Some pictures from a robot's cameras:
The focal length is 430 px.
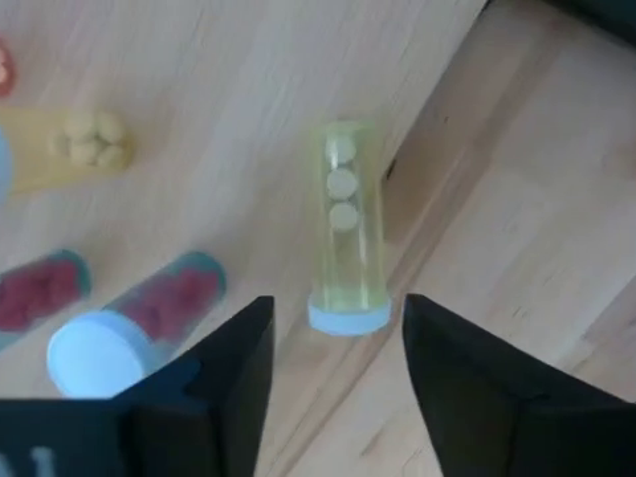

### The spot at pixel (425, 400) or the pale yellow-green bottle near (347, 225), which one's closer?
spot at pixel (425, 400)

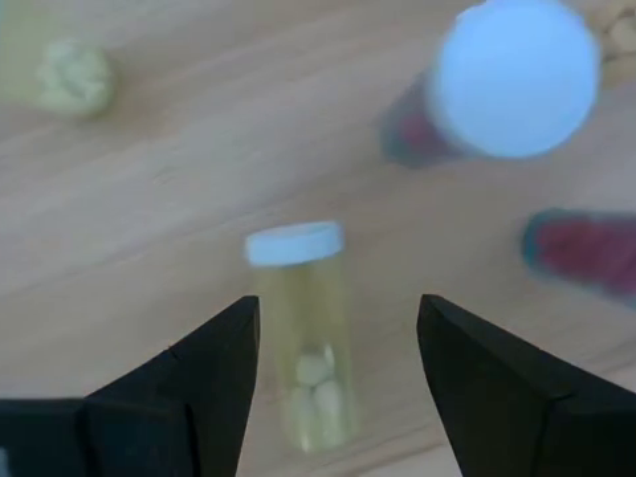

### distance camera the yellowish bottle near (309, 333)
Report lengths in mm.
137

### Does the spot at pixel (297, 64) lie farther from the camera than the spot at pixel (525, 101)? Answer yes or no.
yes

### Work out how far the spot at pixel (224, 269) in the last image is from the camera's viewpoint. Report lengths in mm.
150

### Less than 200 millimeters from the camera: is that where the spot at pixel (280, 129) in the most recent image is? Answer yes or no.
yes

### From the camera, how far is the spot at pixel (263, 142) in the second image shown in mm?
144

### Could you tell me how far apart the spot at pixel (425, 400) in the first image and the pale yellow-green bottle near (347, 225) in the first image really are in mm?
66

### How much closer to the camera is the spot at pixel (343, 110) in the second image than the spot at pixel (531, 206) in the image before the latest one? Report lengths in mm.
38

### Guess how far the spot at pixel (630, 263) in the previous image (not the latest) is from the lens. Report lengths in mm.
184

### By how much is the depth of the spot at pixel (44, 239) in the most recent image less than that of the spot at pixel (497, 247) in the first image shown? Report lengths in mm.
43

